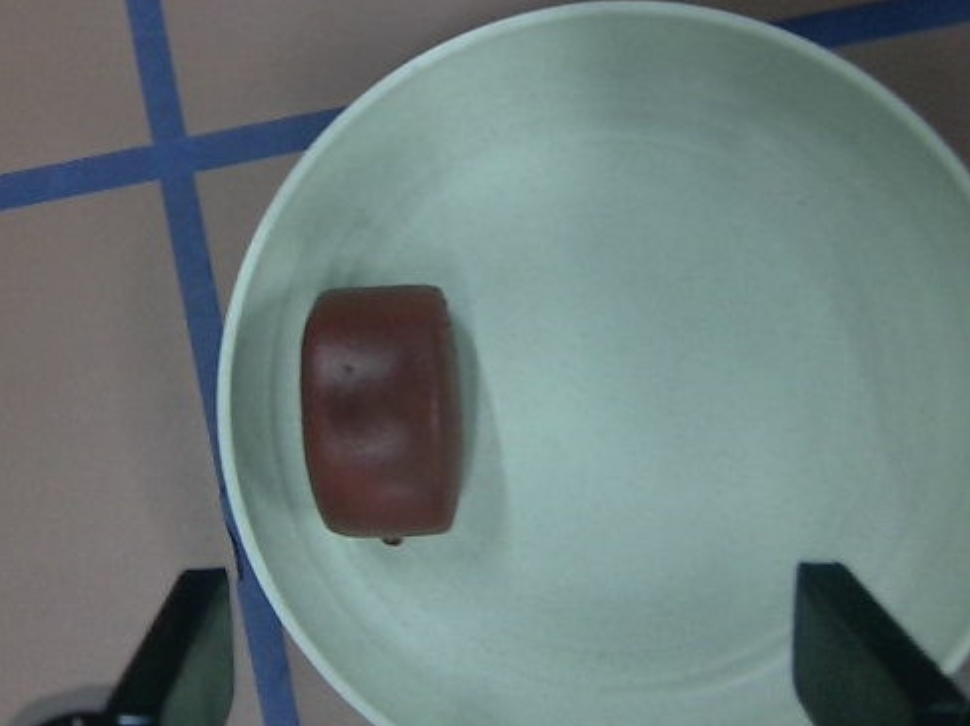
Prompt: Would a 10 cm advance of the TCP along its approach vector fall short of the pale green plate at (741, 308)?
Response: No.

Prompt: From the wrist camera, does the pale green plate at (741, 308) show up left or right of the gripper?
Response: Right.

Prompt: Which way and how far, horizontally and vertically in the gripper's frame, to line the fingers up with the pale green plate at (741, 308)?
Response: Right 6.8 cm; up 3.5 cm.

